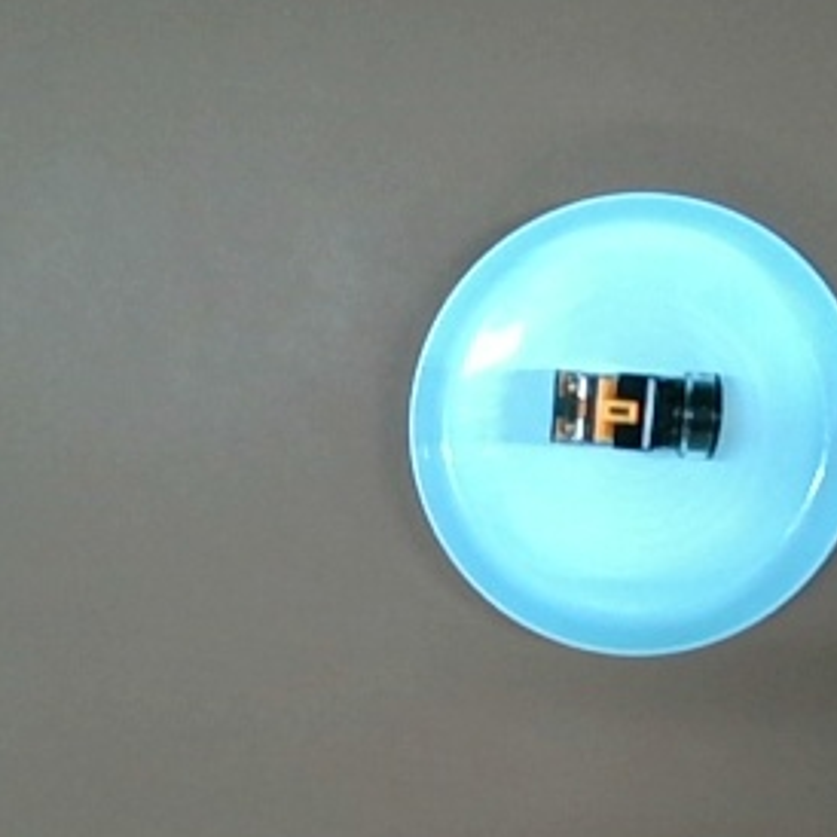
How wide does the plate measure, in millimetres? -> It measures about 187 mm.
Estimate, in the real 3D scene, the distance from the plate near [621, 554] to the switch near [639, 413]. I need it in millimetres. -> ~67 mm
